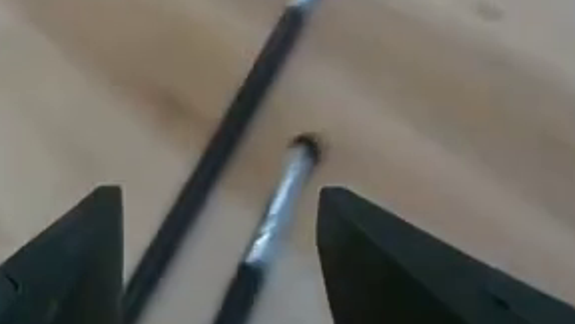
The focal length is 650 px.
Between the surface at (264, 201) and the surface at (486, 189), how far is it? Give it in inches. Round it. Approximately 2 inches.
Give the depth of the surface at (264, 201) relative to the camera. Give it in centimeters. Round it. Approximately 15 centimeters.
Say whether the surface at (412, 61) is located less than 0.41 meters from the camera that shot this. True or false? True.
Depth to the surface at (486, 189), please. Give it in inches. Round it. Approximately 6 inches.
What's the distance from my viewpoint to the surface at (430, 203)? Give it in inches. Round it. Approximately 6 inches.
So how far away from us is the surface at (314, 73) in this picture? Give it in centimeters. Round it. Approximately 18 centimeters.
